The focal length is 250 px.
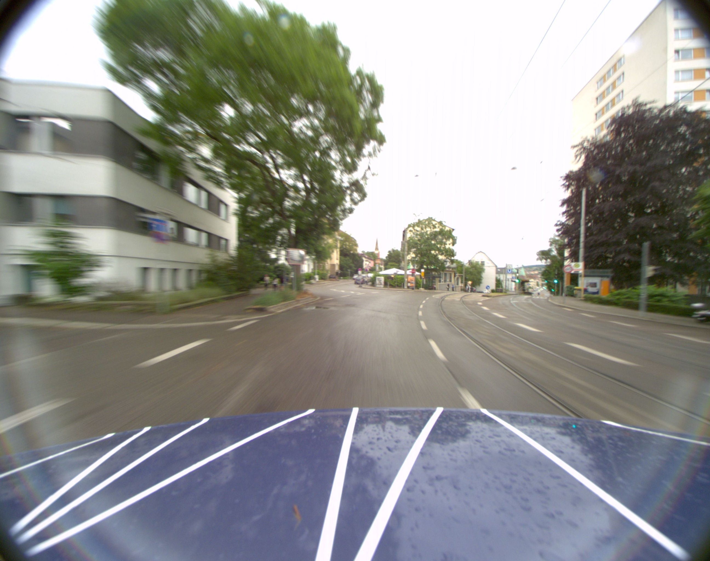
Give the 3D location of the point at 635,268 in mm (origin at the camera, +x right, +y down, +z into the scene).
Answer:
(26336, -1436, 23564)

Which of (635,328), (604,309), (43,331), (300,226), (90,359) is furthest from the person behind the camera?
(604,309)

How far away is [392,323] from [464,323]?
2.80 meters

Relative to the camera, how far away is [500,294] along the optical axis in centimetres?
2613

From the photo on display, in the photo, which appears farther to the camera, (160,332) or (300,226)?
(300,226)

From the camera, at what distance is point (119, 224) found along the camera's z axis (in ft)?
38.7

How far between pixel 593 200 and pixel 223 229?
39086 mm

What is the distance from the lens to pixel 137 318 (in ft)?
27.3

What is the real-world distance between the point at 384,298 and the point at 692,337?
13.2 meters

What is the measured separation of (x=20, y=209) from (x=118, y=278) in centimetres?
502

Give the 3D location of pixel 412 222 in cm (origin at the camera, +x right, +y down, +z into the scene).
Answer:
(1263, -1354, 5607)

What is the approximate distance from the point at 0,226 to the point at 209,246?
13.4 metres

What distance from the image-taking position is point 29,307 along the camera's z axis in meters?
8.17

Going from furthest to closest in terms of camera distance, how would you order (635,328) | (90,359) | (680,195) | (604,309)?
(680,195)
(604,309)
(635,328)
(90,359)

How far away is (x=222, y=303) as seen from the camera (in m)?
13.9

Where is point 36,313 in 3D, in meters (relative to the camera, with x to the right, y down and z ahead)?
(-10.25, 0.96, 7.99)

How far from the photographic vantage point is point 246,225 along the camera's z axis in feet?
65.8

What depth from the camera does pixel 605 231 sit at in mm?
24937

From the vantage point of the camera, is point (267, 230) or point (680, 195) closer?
point (267, 230)

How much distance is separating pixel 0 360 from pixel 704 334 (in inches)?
794

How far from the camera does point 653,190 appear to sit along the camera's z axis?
22878 millimetres

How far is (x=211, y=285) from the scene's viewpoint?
15.8 meters

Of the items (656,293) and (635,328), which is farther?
(656,293)
